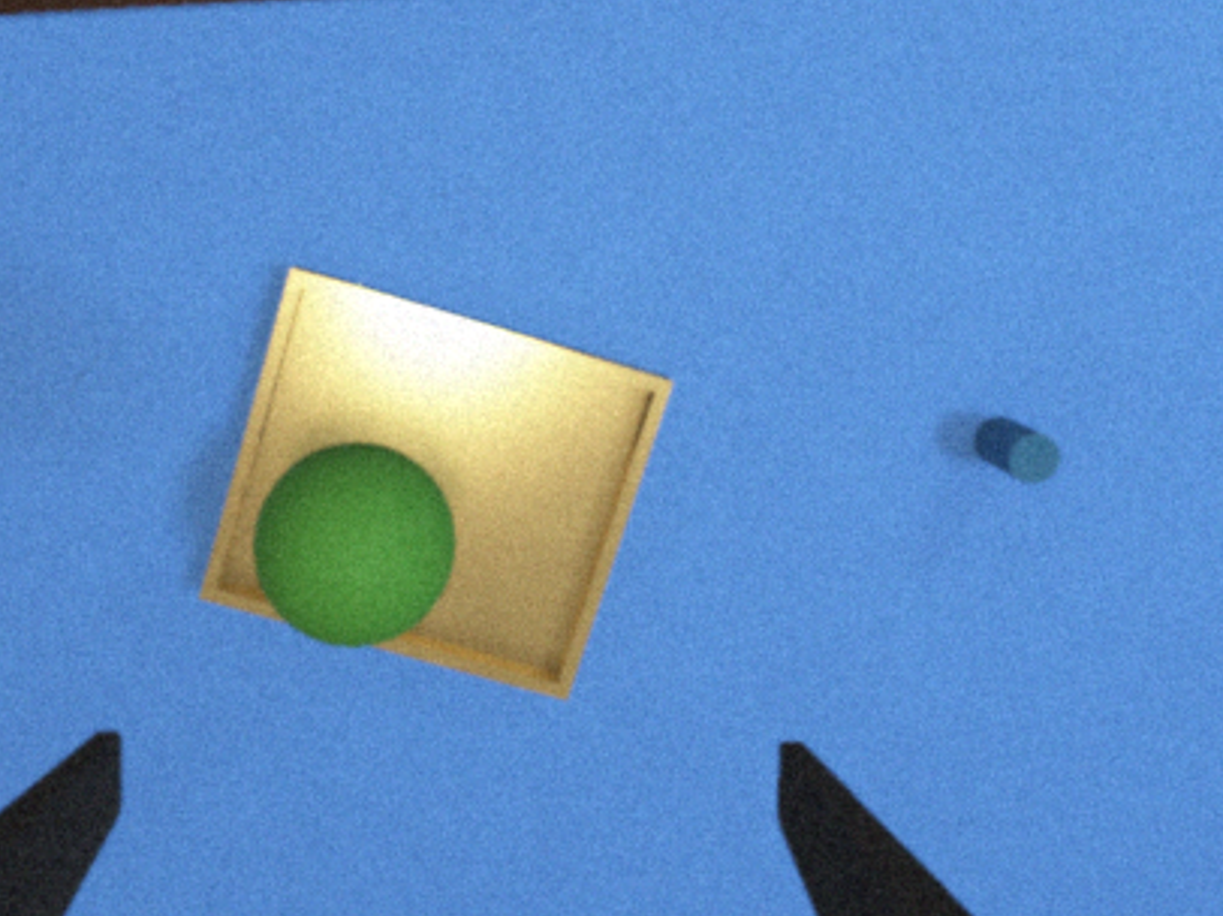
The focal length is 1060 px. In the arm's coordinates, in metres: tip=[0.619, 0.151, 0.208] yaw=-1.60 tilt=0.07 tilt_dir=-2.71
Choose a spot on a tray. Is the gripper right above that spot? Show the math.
Tray: at (492, 444)
Going straight down, the gripper lands at: (454, 432)
Gap right in the image ~ 0.014 m
Gap up in the image ~ -0.005 m
Image right, in the arm's axes = (cos(yaw), sin(yaw)) = (cos(-1.60), sin(-1.60)) = (-0.029, -1.000)
Image up, in the arm's axes = (-sin(yaw), cos(yaw)) = (1.000, -0.029)
Move = gap right * image right + gap up * image up = 0.014 * (-0.029, -1.000) + (-0.005) * (1.000, -0.029) = (-0.005, -0.014) m
New position = tip + move = (0.619, 0.151) + (-0.005, -0.014) = (0.614, 0.137) m
Length of the move = sqrt((-0.005)**2 + (-0.014)**2) = 0.015 m
Lined up (within 0.02 m)? 0.015 < 0.02, so yes
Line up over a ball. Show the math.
Ball: at (353, 543)
Going straight down, the gripper lands at: (454, 432)
Gap right in the image ~ -0.029 m
Gap up in the image ~ -0.018 m
Image right, in the arm's axes = (cos(yaw), sin(yaw)) = (cos(-1.60), sin(-1.60)) = (-0.029, -1.000)
Image up, in the arm's axes = (-sin(yaw), cos(yaw)) = (1.000, -0.029)
Move = gap right * image right + gap up * image up = -0.029 * (-0.029, -1.000) + (-0.018) * (1.000, -0.029) = (-0.017, 0.030) m
New position = tip + move = (0.619, 0.151) + (-0.017, 0.030) = (0.602, 0.181) m
Length of the move = sqrt((-0.017)**2 + 0.030**2) = 0.034 m
Lined up to begin with (within 0.02 m)? 0.034 >= 0.02, so no
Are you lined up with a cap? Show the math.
Cap: at (1016, 450)
Going straight down, the gripper lands at: (454, 432)
Gap right in the image ~ 0.193 m
Gap up in the image ~ 0.000 m
Image right, in the arm's axes = (cos(yaw), sin(yaw)) = (cos(-1.60), sin(-1.60)) = (-0.029, -1.000)
Image up, in the arm's axes = (-sin(yaw), cos(yaw)) = (1.000, -0.029)
Move = gap right * image right + gap up * image up = 0.193 * (-0.029, -1.000) + 0.000 * (1.000, -0.029) = (-0.006, -0.193) m
New position = tip + move = (0.619, 0.151) + (-0.006, -0.193) = (0.613, -0.042) m
Length of the move = sqrt((-0.006)**2 + (-0.193)**2) = 0.193 m
Lined up (within 0.02 m)? 0.193 >= 0.02, so no
